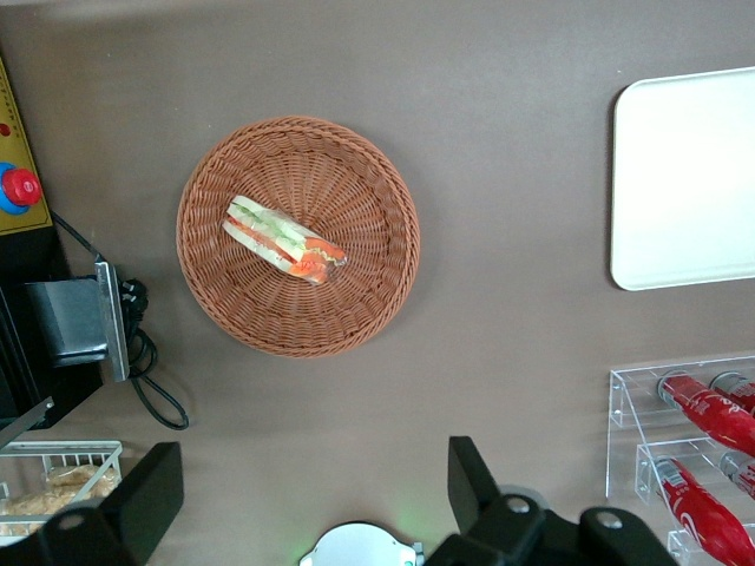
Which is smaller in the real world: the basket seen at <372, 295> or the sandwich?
The sandwich.

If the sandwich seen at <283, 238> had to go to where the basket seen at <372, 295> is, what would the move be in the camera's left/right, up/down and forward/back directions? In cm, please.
9.5 cm right, 6.3 cm down, 10.4 cm forward.

